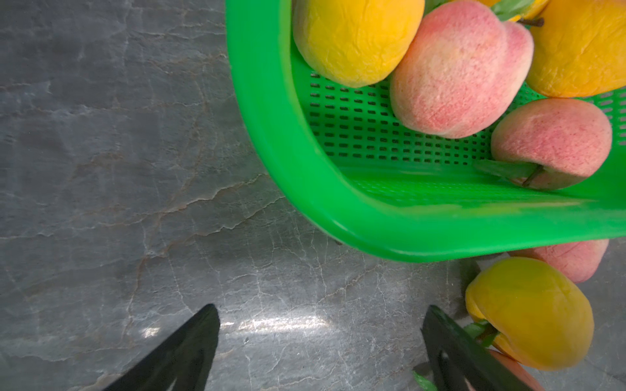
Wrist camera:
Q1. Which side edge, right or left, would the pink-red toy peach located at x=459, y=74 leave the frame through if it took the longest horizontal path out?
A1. left

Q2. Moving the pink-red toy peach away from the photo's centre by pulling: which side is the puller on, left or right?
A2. right

